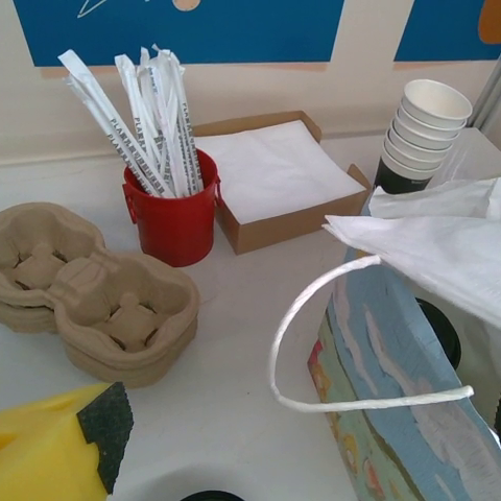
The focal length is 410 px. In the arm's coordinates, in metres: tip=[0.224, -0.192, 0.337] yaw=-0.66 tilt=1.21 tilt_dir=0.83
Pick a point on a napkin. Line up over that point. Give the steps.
Napkin: pixel (481, 261)
Spot straight below the gripper: below the picture
Error right in the picture ≈ 0.089 m
Error up in the picture ≈ 0.087 m
Picture right, in the arm's axes = (cos(yaw), sin(yaw)) = (cos(-0.66), sin(-0.66)) = (0.790, -0.613)
Picture up, in the arm's axes = (-sin(yaw), cos(yaw)) = (0.613, 0.790)
Move = error right × picture right + error up × picture up = 0.089 × (0.790, -0.613) + 0.087 × (0.613, 0.790) = (0.124, 0.014) m
Goal = tip + move = (0.224, -0.192) + (0.124, 0.014) = (0.348, -0.178) m
Length of the move = √(0.124² + 0.014²) = 0.125 m
Lined up before moving (within 0.02 m)? 0.125 ≥ 0.02, so no
